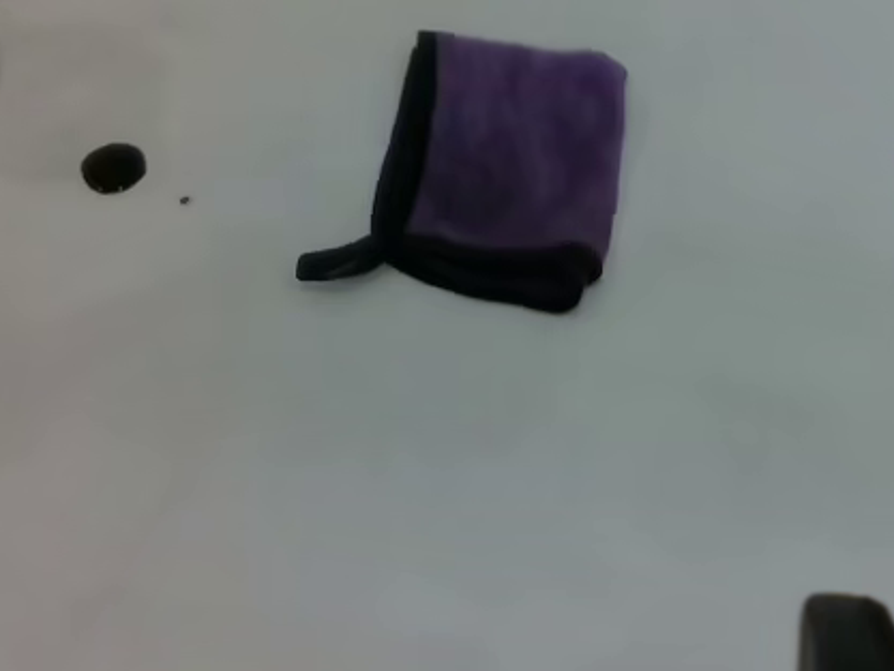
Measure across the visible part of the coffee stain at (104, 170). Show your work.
Physical size ≈ 2.7 cm
Edges: (81, 176), (144, 161)
Size in the image = √((144 - 81)² + (176 - 161)²) = 65 px
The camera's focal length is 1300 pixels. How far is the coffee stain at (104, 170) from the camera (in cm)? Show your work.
Depth = focal length · physical size / size in the image = 1300 · 2.7 / 65 = 54.0 cm
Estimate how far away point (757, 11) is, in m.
0.654
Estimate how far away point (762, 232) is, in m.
0.591
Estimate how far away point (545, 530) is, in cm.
51.6
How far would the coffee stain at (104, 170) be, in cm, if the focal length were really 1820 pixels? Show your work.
Depth = focal length · physical size / size in the image = 1820 · 2.7 / 65 = 75.6 cm
